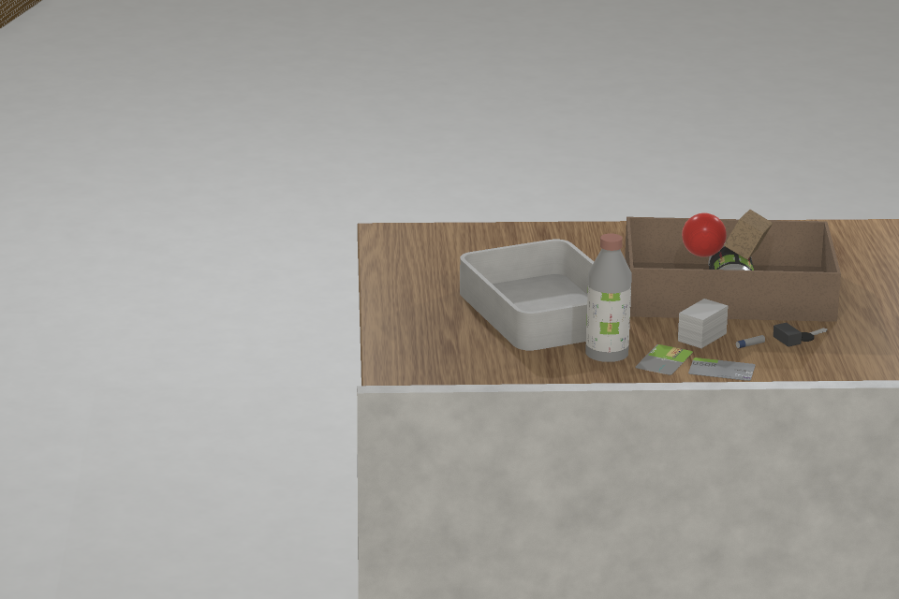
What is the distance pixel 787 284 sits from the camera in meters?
3.629

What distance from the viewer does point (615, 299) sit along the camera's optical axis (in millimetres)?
3481

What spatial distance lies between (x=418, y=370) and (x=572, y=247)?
1.261 ft

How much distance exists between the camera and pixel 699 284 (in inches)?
143.11

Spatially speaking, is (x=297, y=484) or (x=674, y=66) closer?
(x=297, y=484)

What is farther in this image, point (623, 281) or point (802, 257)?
point (802, 257)

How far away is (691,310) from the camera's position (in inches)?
140.74

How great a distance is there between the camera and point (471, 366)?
11.485 feet

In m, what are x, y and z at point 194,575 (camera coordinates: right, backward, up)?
(-0.444, -4.420, -0.480)

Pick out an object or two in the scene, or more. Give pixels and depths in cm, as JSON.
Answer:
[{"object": "box", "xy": [748, 234], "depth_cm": 367.8}, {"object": "bin", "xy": [530, 291], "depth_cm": 373.1}]

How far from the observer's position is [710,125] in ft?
21.501

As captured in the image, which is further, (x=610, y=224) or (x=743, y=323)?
(x=610, y=224)

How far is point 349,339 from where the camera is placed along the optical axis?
5325 millimetres

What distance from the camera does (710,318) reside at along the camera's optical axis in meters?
3.559

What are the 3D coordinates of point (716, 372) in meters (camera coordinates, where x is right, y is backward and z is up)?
(0.367, -3.487, -0.101)

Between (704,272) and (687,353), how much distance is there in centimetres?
14.4

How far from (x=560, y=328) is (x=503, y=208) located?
2.474 m

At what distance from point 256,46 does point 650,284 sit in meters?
3.645
